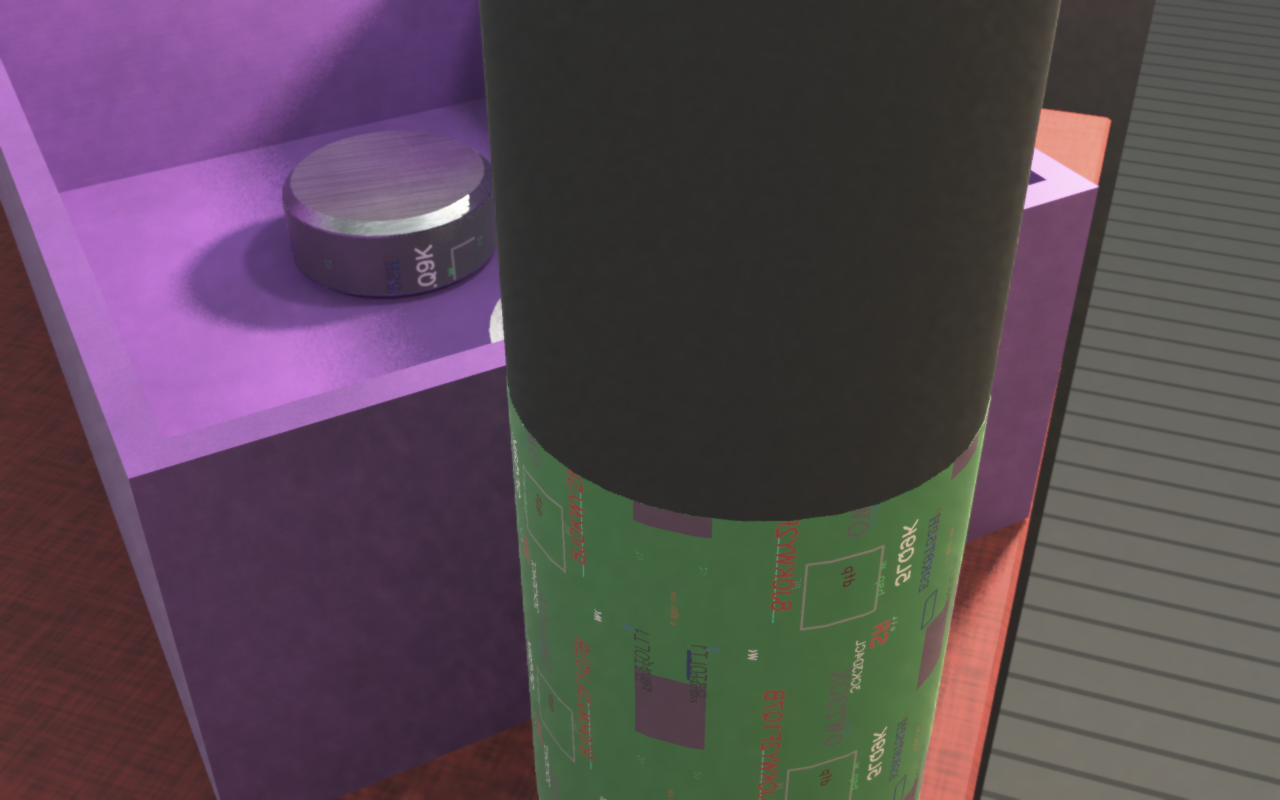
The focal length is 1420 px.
What's the camera depth reading for the point at (152, 106)? Don't use digits. sixty-three centimetres
What's the camera depth reading for the can at (390, 214)? Don't use digits. fifty-four centimetres
What's the camera depth reading for the point at (715, 771)? Don't use digits. twenty-six centimetres
What's the camera depth reading for the point at (758, 250)? Don't use digits. twenty centimetres
What's the camera depth reading for the point at (866, 477)? Don't use digits. twenty-three centimetres
